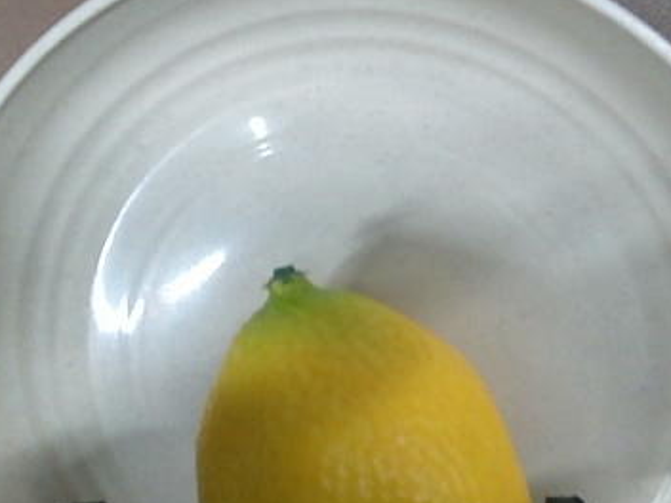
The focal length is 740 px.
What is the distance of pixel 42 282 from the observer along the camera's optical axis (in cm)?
18.2

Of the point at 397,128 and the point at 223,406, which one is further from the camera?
the point at 397,128

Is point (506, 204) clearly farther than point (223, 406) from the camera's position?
Yes

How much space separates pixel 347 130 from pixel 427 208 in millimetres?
25

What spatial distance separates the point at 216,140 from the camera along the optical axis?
0.170 meters

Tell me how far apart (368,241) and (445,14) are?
53 mm

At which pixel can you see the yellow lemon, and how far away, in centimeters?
[365,488], 12.4 centimeters

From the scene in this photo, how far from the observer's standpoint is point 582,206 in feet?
0.513

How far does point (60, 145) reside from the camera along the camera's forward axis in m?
0.170

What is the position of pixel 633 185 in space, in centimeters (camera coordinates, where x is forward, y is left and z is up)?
(15.0, -6.2, 1.4)

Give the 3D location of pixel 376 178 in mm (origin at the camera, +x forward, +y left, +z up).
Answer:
(166, -9, 17)

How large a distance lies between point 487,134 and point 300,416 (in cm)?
7.2

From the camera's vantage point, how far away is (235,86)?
165 millimetres

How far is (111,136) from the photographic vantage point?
170 millimetres

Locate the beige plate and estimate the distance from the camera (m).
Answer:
(527, 160), 0.157 m

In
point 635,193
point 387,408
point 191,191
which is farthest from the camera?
point 191,191

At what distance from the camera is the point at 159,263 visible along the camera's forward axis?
7.09 inches

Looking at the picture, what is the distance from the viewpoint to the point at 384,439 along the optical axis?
12.7 centimetres

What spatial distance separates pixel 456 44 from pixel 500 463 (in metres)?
0.084
